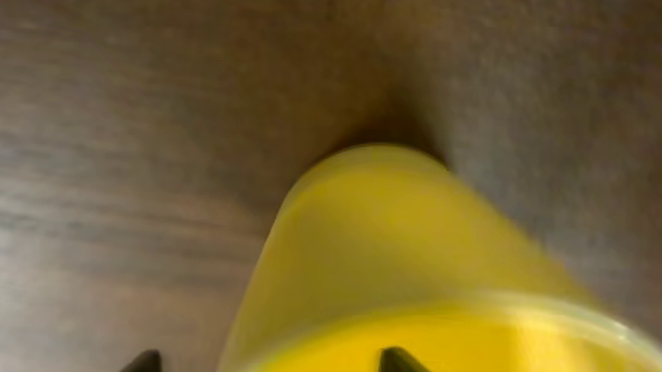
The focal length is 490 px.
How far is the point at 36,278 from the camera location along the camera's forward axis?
6.16 inches

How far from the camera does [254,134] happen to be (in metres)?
0.139

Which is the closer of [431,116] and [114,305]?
[431,116]

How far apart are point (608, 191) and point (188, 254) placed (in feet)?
0.423

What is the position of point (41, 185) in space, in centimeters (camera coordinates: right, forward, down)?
(-9.1, 14.3, 0.0)

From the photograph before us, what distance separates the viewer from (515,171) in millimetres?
147

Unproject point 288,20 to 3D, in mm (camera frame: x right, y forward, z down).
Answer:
(-11, 127, -43)

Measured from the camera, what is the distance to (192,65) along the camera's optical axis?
0.429 feet

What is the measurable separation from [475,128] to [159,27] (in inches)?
3.55

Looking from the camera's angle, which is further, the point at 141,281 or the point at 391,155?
the point at 141,281

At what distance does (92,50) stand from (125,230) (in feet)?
0.185

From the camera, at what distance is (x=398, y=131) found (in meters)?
0.140

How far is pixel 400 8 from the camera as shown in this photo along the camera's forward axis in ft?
0.416

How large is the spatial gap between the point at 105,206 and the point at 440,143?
103 mm

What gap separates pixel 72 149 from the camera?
139mm

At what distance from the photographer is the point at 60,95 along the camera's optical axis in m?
0.133

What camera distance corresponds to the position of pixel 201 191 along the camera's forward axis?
146 millimetres

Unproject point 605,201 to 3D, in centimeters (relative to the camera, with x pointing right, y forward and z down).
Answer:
(8.0, 15.2, 0.5)

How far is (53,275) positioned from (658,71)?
0.191m

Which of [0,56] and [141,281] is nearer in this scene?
[0,56]

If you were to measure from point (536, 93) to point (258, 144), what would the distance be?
0.252 ft
